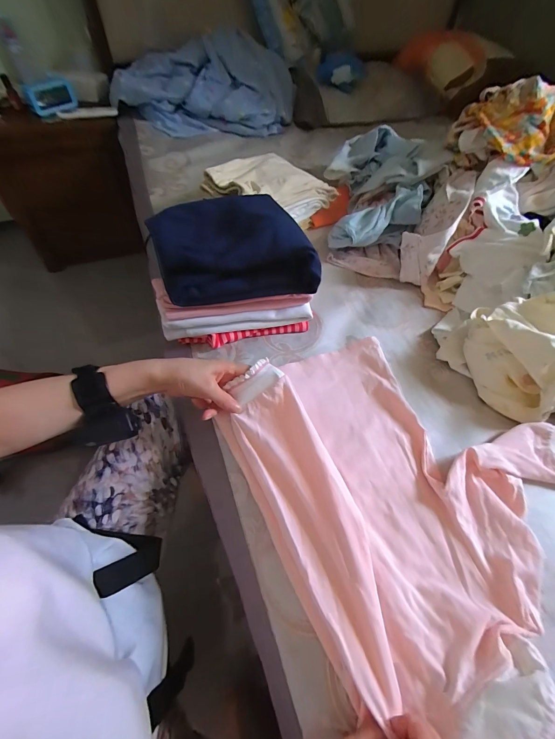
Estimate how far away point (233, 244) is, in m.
0.464
